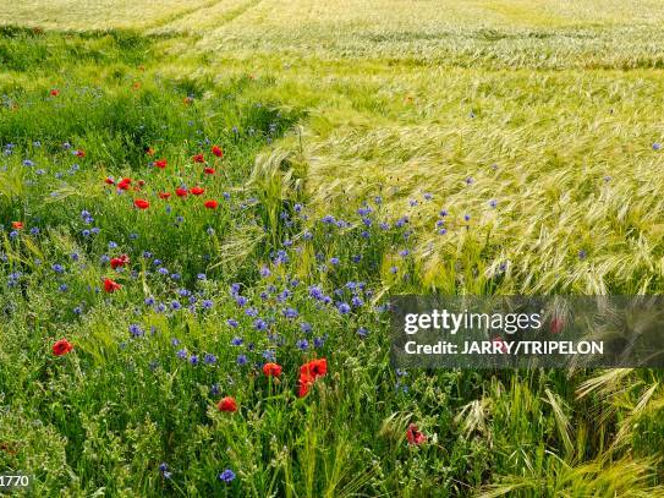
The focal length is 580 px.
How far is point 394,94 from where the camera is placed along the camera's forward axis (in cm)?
715

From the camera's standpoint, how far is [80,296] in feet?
9.53

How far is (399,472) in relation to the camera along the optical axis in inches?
70.9

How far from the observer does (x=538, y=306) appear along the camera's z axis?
243 centimetres

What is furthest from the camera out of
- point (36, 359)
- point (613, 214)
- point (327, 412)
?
point (613, 214)

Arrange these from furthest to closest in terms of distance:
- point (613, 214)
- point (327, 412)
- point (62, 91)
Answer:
point (62, 91) → point (613, 214) → point (327, 412)

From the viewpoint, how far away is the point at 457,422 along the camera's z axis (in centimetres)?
213

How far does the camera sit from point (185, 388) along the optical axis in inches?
85.5

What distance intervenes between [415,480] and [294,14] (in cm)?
2434

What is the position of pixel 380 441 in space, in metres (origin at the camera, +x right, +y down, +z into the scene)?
(0.17, 0.67, 2.02)

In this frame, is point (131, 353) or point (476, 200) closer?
point (131, 353)

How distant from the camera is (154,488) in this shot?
1.89 m

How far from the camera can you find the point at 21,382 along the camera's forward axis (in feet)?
6.89

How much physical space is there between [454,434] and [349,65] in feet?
35.1

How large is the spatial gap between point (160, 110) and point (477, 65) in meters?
8.26

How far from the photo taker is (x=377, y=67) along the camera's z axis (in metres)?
11.5

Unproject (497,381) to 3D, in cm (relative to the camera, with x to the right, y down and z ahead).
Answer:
(63, 50, 222)

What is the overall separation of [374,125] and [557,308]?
3.35m

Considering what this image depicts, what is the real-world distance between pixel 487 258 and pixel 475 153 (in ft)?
4.81

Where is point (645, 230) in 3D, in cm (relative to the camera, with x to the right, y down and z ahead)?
(144, -8, 269)

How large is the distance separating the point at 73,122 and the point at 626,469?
19.5ft

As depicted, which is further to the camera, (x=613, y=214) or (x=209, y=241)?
(x=209, y=241)

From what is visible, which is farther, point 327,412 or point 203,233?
point 203,233
